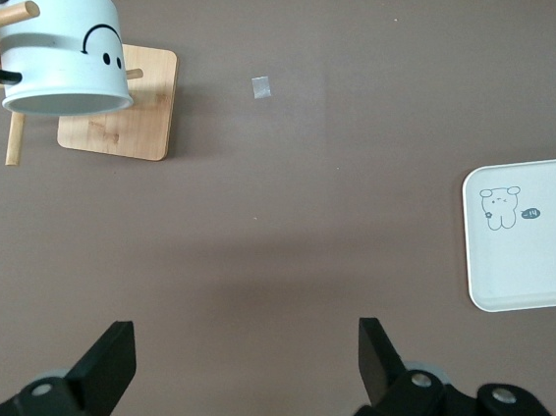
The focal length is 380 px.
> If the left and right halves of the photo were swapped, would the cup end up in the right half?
yes
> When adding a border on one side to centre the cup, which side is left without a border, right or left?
right
